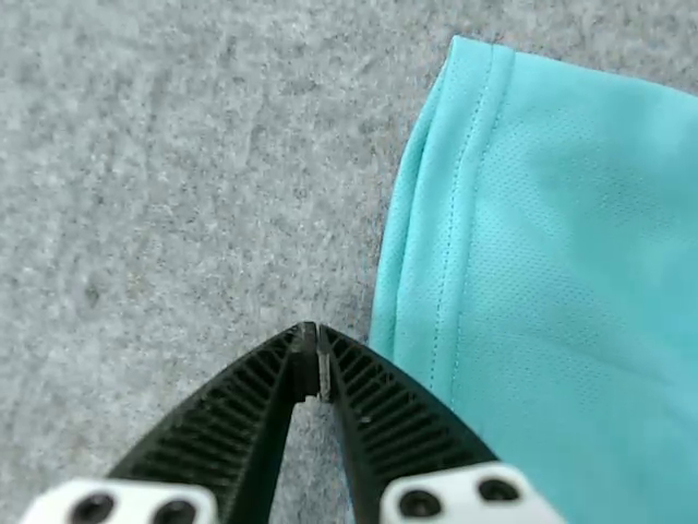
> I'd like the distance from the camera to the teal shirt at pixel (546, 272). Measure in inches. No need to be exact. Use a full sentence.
The teal shirt at pixel (546, 272) has a depth from the camera of 6in.
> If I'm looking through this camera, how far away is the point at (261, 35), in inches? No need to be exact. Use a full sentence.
Seen from the camera, the point at (261, 35) lies at a depth of 7in.
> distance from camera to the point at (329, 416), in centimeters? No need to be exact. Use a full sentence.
The distance between the lens and the point at (329, 416) is 15cm.
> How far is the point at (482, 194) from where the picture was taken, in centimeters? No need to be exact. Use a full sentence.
The distance between the lens and the point at (482, 194) is 15cm.
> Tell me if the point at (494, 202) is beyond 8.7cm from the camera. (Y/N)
Y
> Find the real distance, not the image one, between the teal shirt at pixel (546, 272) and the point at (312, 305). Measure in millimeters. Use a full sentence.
The teal shirt at pixel (546, 272) and the point at (312, 305) are 70mm apart.
